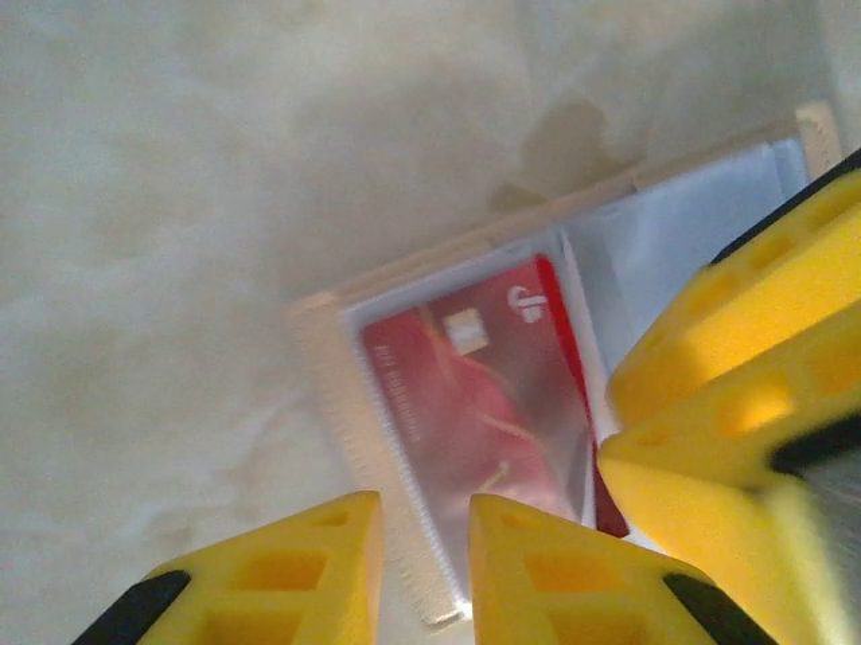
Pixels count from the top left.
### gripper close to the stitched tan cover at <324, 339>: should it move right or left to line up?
left

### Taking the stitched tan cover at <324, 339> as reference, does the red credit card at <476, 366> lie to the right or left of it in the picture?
right

